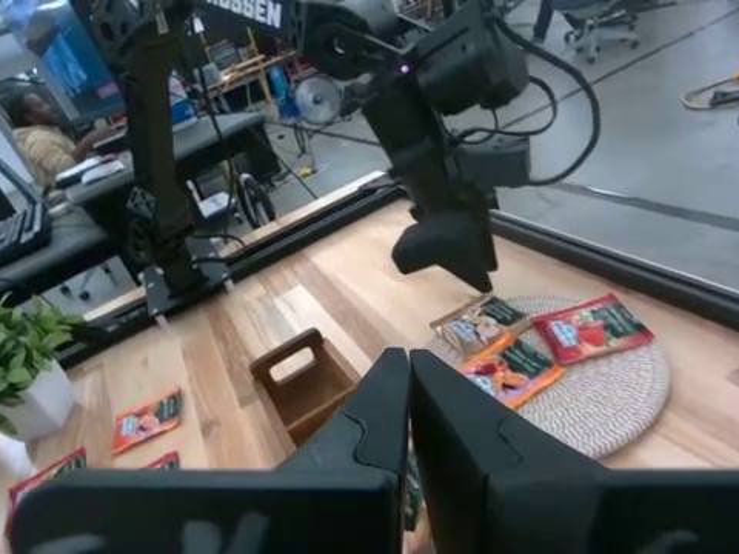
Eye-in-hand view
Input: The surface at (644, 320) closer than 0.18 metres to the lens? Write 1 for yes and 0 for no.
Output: 0
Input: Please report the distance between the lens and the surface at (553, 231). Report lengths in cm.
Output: 55.8 centimetres
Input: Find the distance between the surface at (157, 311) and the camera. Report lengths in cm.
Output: 69.2 centimetres
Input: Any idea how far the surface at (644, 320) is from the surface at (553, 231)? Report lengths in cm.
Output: 16.3 centimetres
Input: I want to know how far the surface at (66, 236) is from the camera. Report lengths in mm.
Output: 1066 millimetres
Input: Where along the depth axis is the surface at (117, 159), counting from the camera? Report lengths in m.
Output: 1.155 metres
